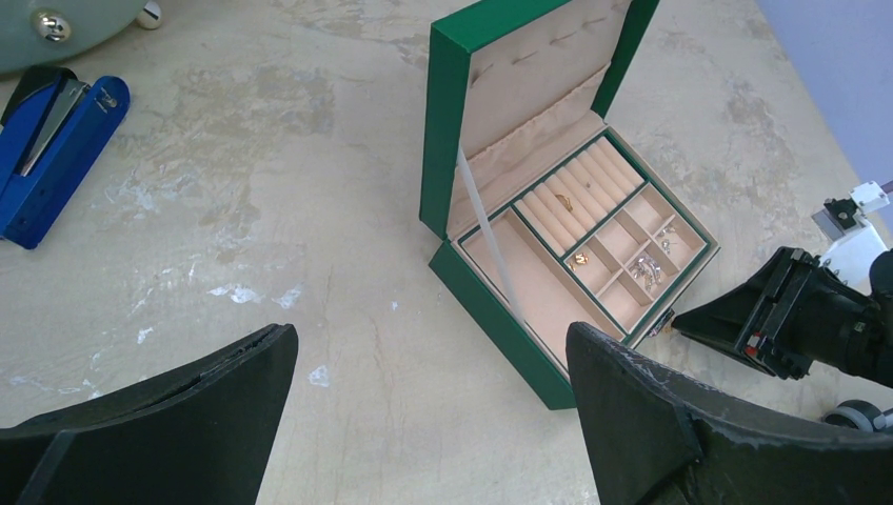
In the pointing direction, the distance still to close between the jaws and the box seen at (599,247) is 20.3 cm.
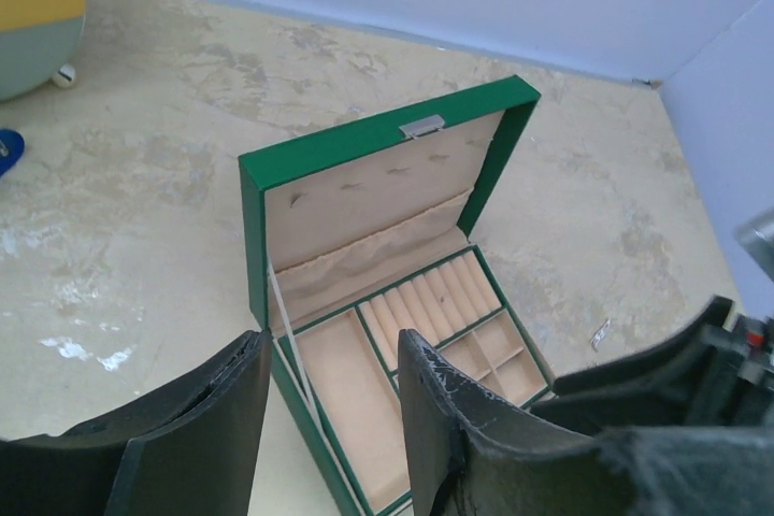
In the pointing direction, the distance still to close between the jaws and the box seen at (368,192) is 18.7 cm.
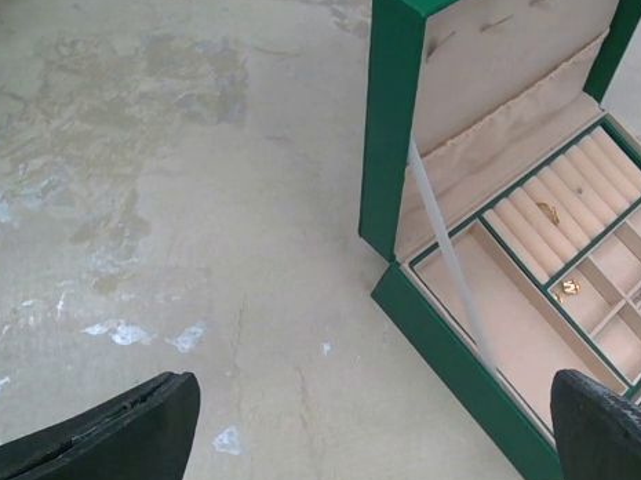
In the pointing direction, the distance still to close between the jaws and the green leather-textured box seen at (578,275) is 20.6 cm.
